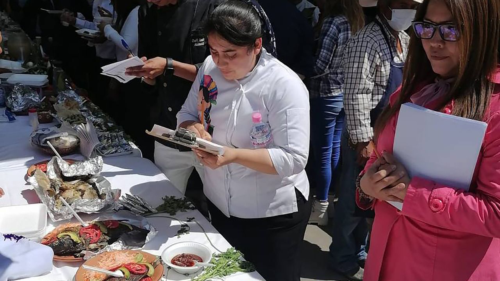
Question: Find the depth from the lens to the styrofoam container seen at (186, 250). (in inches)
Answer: About 82.7 inches.

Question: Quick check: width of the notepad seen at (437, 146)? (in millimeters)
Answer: About 222 millimeters.

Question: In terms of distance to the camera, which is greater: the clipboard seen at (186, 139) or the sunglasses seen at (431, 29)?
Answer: The clipboard.

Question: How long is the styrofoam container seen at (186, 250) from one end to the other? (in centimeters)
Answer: About 14.7 centimeters.

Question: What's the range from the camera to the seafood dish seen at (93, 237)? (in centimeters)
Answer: About 214.4 centimeters.

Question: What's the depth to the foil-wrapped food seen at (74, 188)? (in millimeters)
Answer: About 2405 millimeters.

